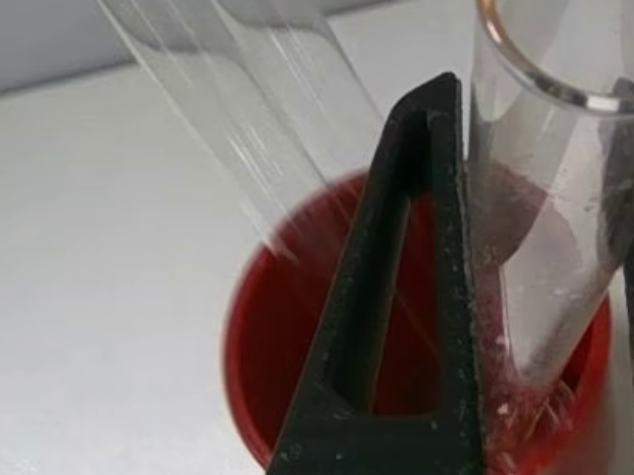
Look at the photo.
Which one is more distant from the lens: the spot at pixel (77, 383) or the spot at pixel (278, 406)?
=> the spot at pixel (77, 383)
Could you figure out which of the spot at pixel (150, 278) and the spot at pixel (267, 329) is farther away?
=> the spot at pixel (150, 278)
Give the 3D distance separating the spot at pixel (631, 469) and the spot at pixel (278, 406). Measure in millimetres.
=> 104 mm
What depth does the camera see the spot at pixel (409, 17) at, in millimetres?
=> 374 mm
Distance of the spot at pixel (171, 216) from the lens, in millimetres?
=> 367 mm
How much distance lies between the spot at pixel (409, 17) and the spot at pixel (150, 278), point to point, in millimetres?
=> 135 mm
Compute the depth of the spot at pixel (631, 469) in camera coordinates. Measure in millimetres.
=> 269 mm
